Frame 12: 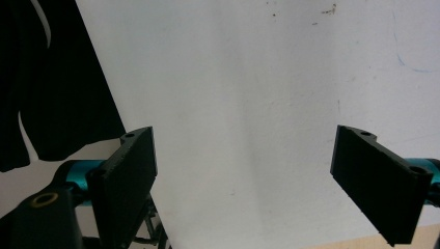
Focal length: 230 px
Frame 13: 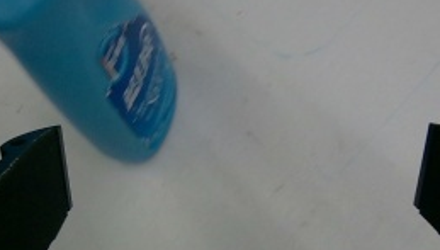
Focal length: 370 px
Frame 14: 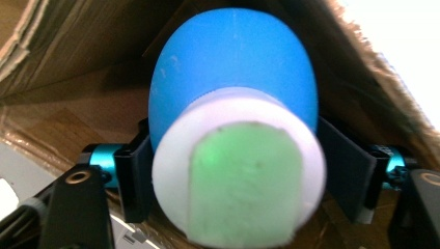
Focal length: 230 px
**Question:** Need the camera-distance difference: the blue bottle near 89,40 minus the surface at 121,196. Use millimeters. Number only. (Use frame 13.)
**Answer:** -87

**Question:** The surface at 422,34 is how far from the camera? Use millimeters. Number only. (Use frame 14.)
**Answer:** 208

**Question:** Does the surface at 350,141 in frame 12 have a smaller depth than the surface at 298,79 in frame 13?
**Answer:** Yes.

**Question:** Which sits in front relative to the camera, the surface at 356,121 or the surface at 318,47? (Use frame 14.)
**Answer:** surface at 318,47

